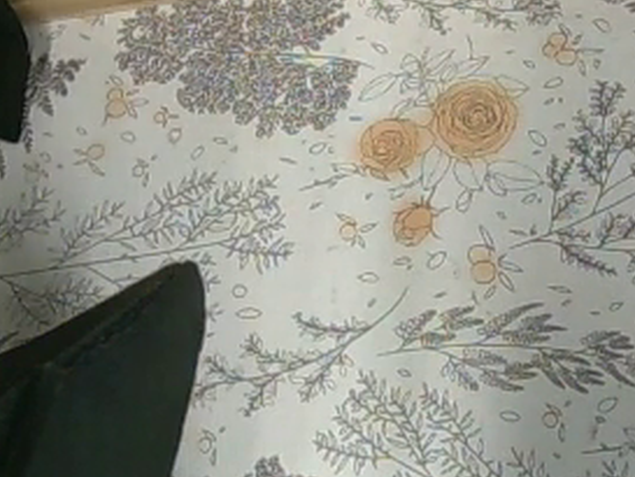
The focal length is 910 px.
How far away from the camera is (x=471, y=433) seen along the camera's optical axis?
370 mm

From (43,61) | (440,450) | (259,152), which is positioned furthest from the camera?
(43,61)

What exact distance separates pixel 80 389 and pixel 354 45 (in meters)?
0.350

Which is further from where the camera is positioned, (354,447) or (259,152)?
(259,152)

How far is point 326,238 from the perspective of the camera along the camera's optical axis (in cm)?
41.2

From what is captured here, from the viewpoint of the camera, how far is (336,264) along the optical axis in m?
0.407

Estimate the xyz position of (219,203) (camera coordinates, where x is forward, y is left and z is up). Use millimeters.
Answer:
(431, 44, 17)

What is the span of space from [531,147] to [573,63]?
45 millimetres

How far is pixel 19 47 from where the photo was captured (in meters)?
0.462

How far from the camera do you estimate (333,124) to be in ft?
1.399

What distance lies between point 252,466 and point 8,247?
164 millimetres

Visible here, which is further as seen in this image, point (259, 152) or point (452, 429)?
point (259, 152)

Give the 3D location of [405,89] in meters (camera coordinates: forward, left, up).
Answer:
(0.421, -0.042, 0.070)

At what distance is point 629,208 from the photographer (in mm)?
376

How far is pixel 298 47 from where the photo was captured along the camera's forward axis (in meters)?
0.443

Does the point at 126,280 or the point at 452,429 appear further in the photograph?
the point at 126,280

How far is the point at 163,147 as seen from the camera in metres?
0.449

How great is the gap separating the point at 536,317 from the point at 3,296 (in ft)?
0.813

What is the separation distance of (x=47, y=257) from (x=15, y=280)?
1.8 cm

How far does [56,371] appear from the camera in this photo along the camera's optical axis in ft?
0.337

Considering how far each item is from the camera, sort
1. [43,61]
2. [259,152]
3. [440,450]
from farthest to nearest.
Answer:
[43,61]
[259,152]
[440,450]

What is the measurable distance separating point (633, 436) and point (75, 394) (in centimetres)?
29.5

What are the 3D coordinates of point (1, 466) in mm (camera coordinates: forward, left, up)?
(89, 28, -21)
